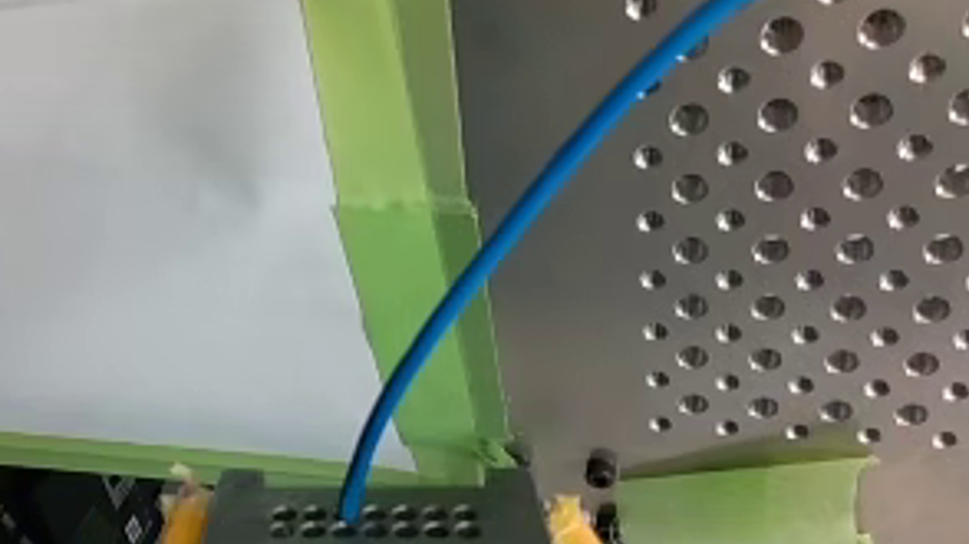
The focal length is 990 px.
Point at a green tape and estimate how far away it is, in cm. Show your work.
Position in the image: (763, 522)
Edge pixels: (622, 530), (856, 520)
Size in the image = sqrt((856 - 622)**2 + (530 - 520)**2) = 234 px
Actual size ~ 7.5 cm
Distance = focal length * actual size / size in the image = 990 * 7.5 / 234 = 31.7 cm
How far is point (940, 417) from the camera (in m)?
0.287
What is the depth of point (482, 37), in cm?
24.5
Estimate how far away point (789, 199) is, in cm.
25.1
